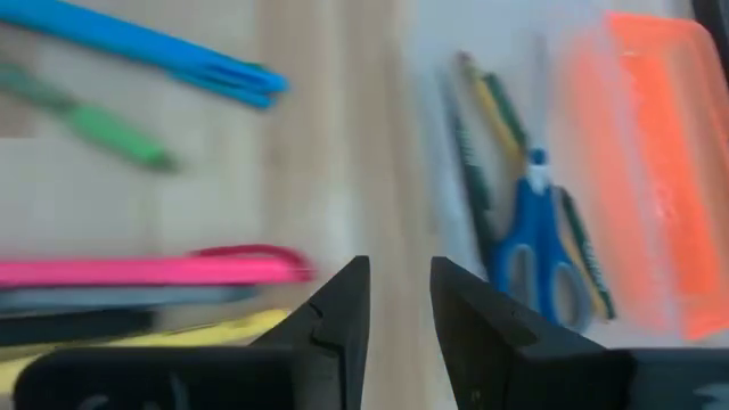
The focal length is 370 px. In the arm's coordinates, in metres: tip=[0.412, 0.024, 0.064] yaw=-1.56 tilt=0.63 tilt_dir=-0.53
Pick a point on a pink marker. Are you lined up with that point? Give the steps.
Pink marker: pixel (149, 271)
Spot straight below the gripper: (331, 272)
Gap right in the image ≈ -0.077 m
Gap up in the image ≈ 0.000 m
Image right, in the arm's axes = (cos(yaw), sin(yaw)) = (cos(-1.56), sin(-1.56)) = (0.011, -1.000)
Image up, in the arm's axes = (-sin(yaw), cos(yaw)) = (1.000, 0.011)
Move = gap right × image right + gap up × image up = -0.077 × (0.011, -1.000) + 0.000 × (1.000, 0.011) = (-0.001, 0.077) m
Goal = tip + move = (0.412, 0.024) + (-0.001, 0.077) = (0.411, 0.101) m
Distance to move = √((-0.001)² + 0.077²) = 0.077 m
Lined up (within 0.02 m)? 0.077 ≥ 0.02, so no
